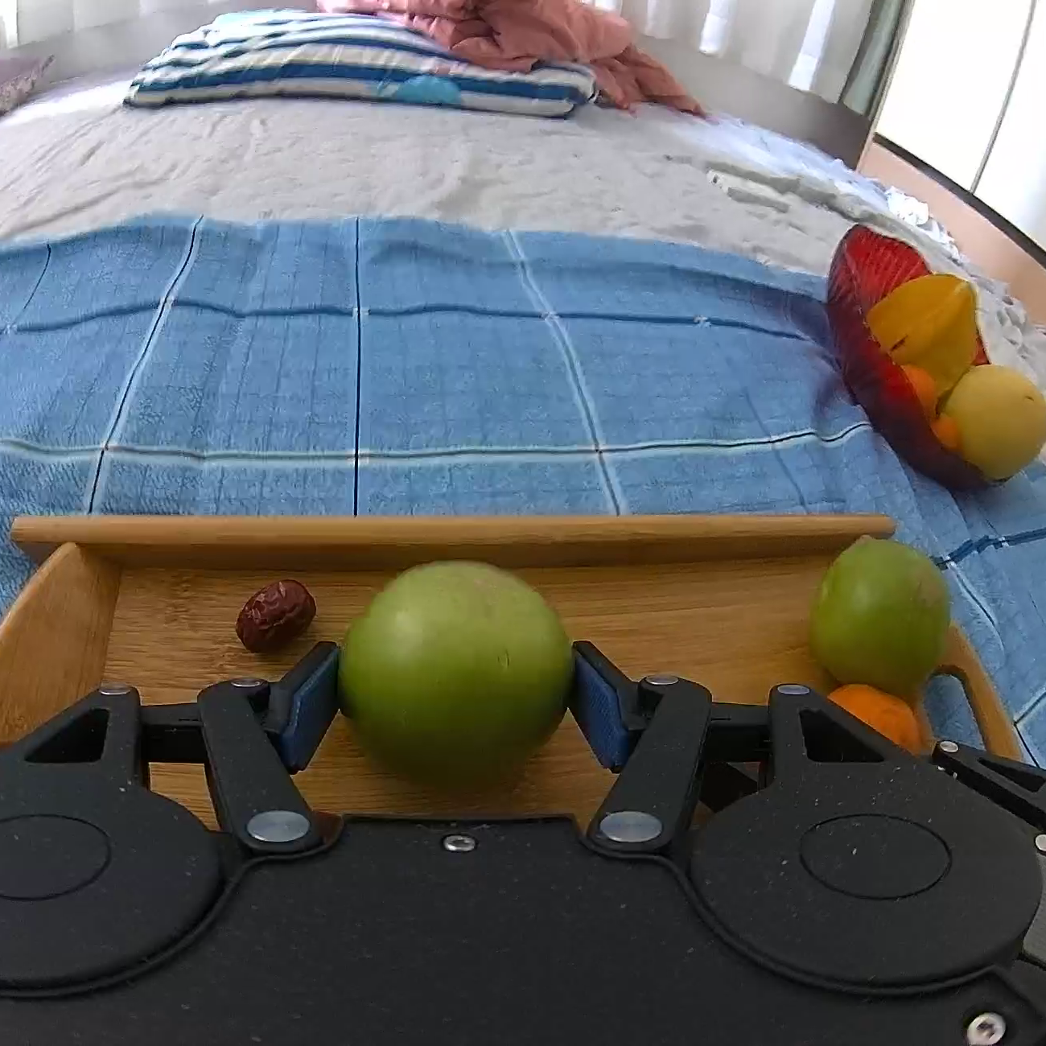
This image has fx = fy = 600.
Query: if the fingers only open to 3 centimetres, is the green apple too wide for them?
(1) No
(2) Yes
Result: 2
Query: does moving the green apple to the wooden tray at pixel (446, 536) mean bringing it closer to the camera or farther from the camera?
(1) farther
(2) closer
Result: 1
